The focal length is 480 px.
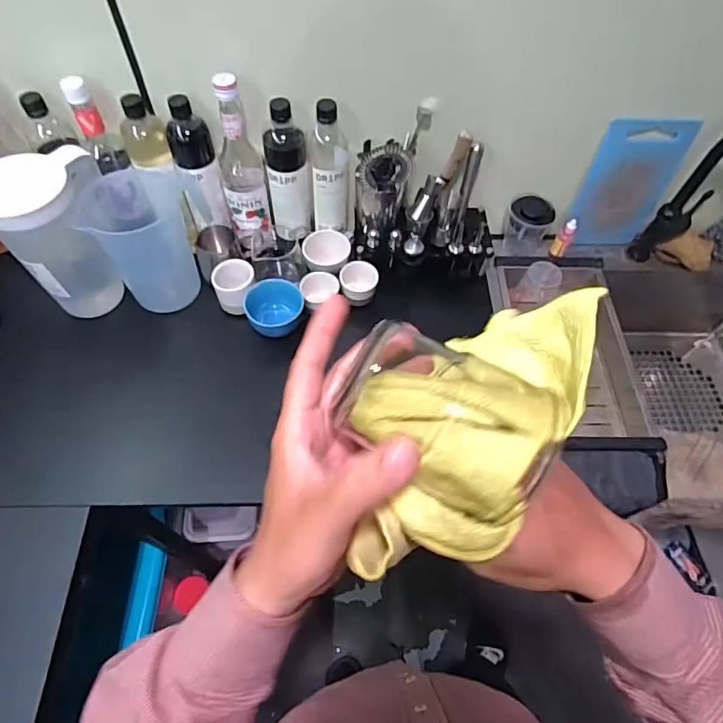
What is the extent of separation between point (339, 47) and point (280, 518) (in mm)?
731

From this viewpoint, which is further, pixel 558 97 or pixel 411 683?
pixel 558 97

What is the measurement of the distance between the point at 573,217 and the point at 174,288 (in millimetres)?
718

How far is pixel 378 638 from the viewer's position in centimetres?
138.0

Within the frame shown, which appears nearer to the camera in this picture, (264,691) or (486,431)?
(486,431)

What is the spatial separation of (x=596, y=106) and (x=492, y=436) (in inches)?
29.36

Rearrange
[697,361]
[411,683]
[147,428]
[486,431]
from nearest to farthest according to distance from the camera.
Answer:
[486,431]
[411,683]
[147,428]
[697,361]

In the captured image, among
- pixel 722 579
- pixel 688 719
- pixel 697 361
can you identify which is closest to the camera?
pixel 688 719

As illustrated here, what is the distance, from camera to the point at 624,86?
2.399ft

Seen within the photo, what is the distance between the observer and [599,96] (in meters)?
0.75

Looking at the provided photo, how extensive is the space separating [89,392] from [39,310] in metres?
0.16

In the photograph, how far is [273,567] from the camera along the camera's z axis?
0.823 ft

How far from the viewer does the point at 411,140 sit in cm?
74.9

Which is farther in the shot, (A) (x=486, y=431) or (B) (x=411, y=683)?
(B) (x=411, y=683)

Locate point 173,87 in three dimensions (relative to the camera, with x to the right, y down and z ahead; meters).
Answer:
(-0.264, -0.385, 0.673)

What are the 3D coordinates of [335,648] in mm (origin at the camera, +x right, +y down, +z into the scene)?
(-74, 824, 1375)

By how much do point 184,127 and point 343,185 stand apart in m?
0.25

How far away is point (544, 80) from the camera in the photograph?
0.76m

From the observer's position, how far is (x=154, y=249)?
752 mm

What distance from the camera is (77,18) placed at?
0.69 meters

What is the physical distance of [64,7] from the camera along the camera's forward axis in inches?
26.73

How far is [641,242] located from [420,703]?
853 millimetres

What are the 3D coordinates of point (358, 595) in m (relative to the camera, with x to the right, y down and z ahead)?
(-0.008, 0.693, 1.420)
